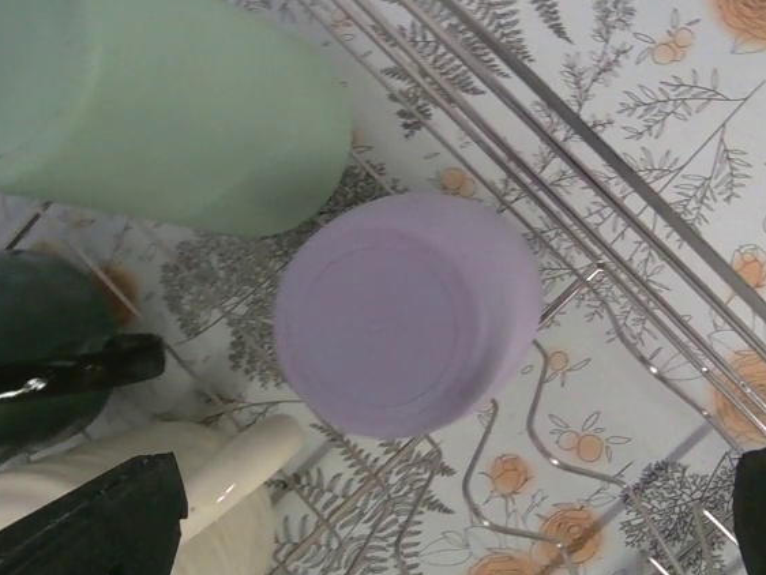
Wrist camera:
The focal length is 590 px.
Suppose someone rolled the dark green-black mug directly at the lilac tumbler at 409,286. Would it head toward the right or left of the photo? right
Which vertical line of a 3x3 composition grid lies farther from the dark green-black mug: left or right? right
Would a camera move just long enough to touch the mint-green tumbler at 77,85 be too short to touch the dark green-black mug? yes
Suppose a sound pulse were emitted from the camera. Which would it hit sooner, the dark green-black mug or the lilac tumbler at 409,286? the lilac tumbler
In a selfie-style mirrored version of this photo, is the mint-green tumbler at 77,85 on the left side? no
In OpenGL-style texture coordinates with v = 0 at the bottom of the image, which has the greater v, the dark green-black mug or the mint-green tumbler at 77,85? the mint-green tumbler
